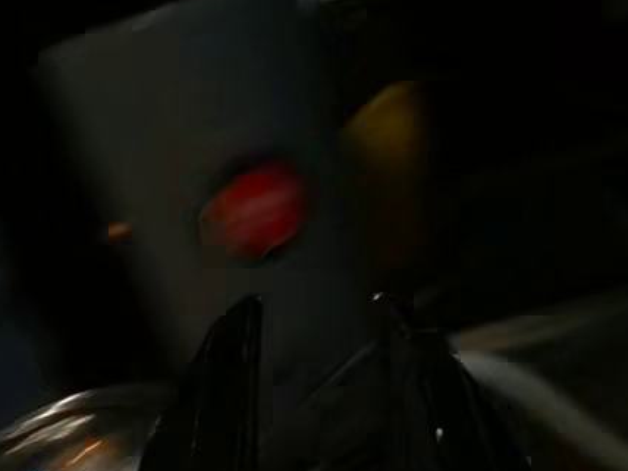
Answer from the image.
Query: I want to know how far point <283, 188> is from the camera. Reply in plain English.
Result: Roughly 25.6cm from the viewpoint.
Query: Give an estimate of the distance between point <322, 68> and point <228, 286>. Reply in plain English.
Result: roughly 10.7cm
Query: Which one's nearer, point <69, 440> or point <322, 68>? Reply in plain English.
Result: The closer one is point <322, 68>.
